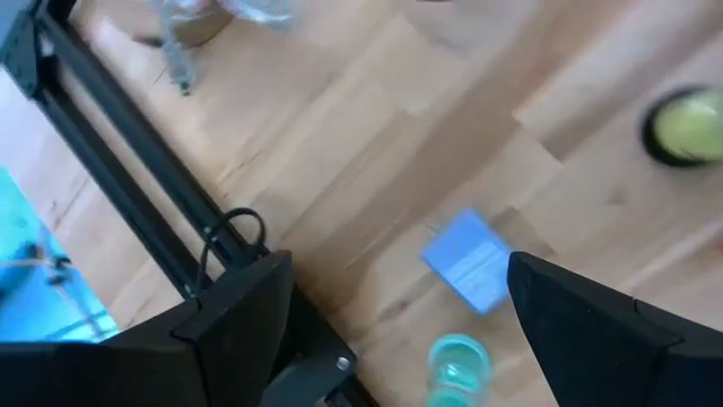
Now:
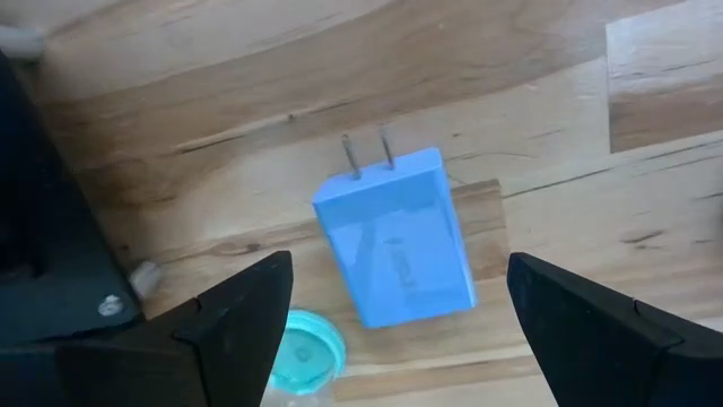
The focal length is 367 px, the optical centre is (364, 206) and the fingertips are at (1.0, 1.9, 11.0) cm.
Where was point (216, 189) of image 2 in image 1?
[369, 283]
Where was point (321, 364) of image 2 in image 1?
[475, 366]
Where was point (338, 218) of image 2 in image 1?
[437, 257]
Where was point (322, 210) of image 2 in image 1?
[430, 259]
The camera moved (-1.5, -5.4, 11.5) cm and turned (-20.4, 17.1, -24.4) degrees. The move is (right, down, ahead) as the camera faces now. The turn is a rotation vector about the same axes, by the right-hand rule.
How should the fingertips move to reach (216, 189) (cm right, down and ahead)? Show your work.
Match in image 1: (369, 283)
Lens distortion: small
Without the rotation = (369, 283) rotated by (20.4, -17.1, 24.4) degrees = (254, 125)
Parallax in y = 125 − 189 = -64 px
Pixels from centre = 125 − 206 = -81 px
Depth = (focal length × move down − pixels from centre × move ahead) ÷ parallax = (367 × (-5.4) − (-81) × 11.5) ÷ (-64) = (-1981.8 − (-931.5)) ÷ (-64) = -1050.3 ÷ (-64) = 16.4 cm
Right of the camera = (x − centre x) × depth ÷ focal length = (216 − 364) × 16.4 ÷ 367 = -6.6 cm
Down from the camera = (y − centre y) × depth ÷ focal length = (189 − 206) × 16.4 ÷ 367 = -0.8 cm
From the fingertips = (right, down, depth) − fingertips = (-6.6, -0.8, 16.4) − (1.0, 1.9, 11.0) = (-7.6, -2.7, 5.4) cm
Would closing now pinch that exact spot? no
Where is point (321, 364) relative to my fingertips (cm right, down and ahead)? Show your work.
Match in image 1: (475, 366)
Lens distortion: small
Without the rotation = (475, 366) rotated by (20.4, -17.1, 24.4) degrees = (319, 233)
Parallax in y = 233 − 364 = -131 px
Pixels from centre = 233 − 206 = 27 px
Depth = (focal length × move down − pixels from centre × move ahead) ÷ parallax = (367 × (-5.4) − 27 × 11.5) ÷ (-131) = (-1981.8 − 310.5) ÷ (-131) = -2292.3 ÷ (-131) = 17.5 cm
Right of the camera = (x − centre x) × depth ÷ focal length = (321 − 364) × 17.5 ÷ 367 = -2.1 cm
Down from the camera = (y − centre y) × depth ÷ focal length = (364 − 206) × 17.5 ÷ 367 = 7.5 cm
From the fingertips = (right, down, depth) − fingertips = (-2.1, 7.5, 17.5) − (1.0, 1.9, 11.0) = (-3.1, 5.6, 6.5) cm
Would closing now pinch that exact spot? no
